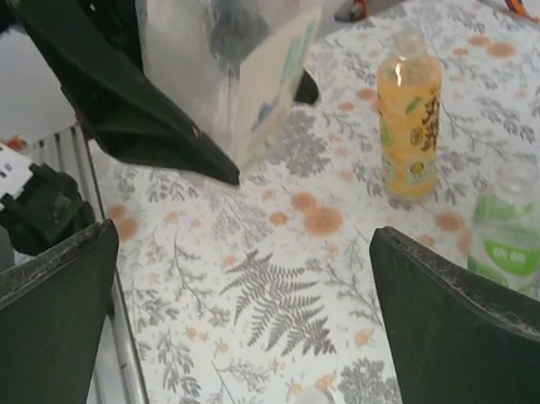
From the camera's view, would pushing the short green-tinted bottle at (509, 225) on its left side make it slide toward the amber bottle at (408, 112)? no
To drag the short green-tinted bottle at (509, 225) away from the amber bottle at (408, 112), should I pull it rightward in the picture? yes
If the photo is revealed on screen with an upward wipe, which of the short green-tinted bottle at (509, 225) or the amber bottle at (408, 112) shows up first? the short green-tinted bottle
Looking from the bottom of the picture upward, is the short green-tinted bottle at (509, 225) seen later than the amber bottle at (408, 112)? no
